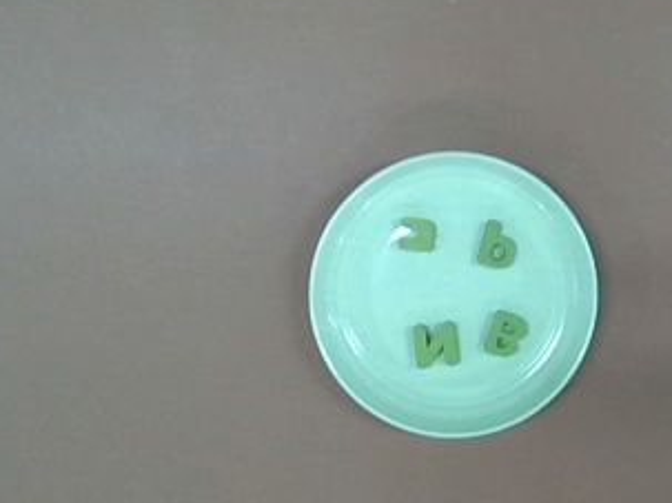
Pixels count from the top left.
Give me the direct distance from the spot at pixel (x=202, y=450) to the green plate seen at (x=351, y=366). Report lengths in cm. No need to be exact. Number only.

13

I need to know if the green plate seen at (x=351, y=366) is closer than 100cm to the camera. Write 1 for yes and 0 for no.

1

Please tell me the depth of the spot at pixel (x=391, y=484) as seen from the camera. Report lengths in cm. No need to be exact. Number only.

63

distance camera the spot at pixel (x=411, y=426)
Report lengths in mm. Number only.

607

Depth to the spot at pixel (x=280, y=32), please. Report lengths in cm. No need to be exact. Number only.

62

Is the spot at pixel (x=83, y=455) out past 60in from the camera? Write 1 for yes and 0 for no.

0

